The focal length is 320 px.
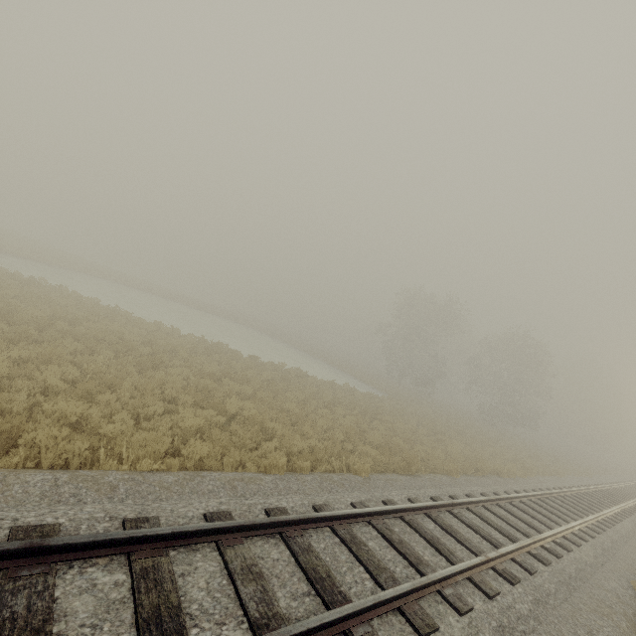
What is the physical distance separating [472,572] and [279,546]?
12.4ft

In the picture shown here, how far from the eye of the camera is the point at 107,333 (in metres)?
12.7

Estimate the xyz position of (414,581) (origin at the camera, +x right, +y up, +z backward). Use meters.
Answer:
(1.44, -3.91, -4.71)

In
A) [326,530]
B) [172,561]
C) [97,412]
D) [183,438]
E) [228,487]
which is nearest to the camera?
[172,561]

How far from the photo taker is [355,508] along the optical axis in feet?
21.5

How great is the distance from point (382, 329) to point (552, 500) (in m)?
31.8

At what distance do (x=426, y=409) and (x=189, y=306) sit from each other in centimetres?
3326

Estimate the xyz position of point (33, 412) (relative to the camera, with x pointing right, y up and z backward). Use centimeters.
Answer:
(-583, -194, -651)

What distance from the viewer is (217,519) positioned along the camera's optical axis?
4664 millimetres

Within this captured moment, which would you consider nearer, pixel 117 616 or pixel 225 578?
pixel 117 616

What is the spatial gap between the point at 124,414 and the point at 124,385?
7.65 feet

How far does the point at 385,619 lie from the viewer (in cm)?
414

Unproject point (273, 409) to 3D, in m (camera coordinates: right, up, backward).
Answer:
(-1.69, -3.50, -12.12)

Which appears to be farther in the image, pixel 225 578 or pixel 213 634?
pixel 225 578

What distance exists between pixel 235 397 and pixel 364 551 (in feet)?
21.9

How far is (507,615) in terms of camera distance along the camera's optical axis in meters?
5.19

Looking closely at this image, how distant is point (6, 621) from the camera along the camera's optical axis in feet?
8.51

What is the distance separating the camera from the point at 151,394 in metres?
8.80

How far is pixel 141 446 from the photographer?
6.55m

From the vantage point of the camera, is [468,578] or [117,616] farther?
[468,578]

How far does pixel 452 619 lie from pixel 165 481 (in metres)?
4.86

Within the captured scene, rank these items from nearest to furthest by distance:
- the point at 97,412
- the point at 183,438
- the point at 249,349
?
the point at 97,412 → the point at 183,438 → the point at 249,349
